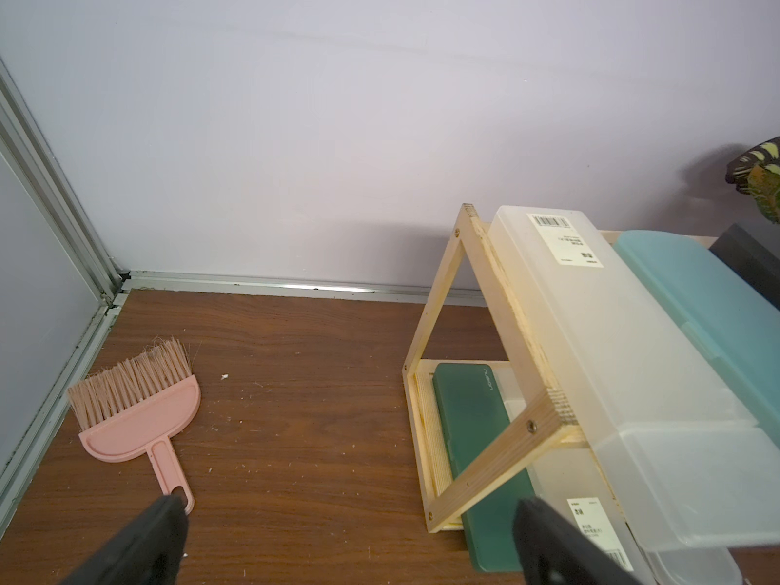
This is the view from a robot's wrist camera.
Which way, closer to the camera or farther from it, must the barcode label seen at (589, 513) be carried to arrive at the teal case seen at (722, 334)?

Closer

Given that the teal case seen at (722, 334) won't move, must the barcode label seen at (589, 513) go left or right to reach it?

Right

Does the teal case seen at (722, 334) have to move farther from or closer to the camera to get to the pink brush seen at (134, 403)?

Farther

